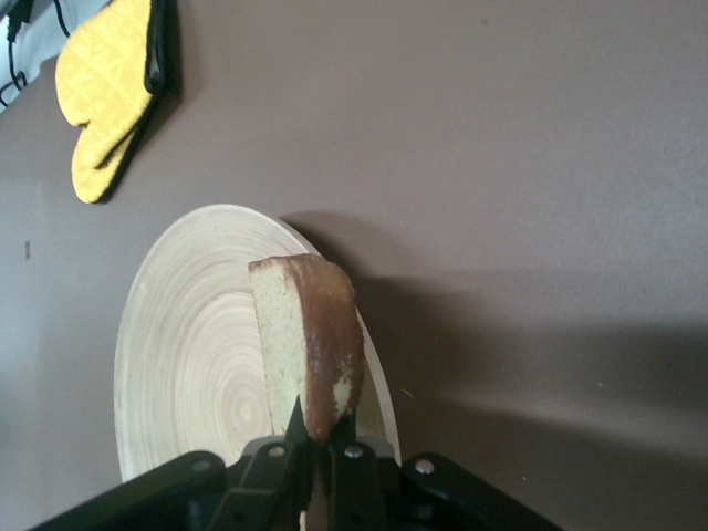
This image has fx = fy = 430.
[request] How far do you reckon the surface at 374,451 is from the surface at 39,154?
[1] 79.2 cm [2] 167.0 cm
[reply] [1]
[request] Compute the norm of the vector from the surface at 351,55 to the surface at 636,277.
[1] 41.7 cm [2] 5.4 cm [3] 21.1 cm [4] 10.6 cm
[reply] [3]
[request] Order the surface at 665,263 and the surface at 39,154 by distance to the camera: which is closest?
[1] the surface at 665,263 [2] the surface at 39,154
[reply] [1]
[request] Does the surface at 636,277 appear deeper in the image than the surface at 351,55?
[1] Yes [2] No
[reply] [2]
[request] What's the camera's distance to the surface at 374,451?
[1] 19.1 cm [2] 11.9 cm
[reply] [2]
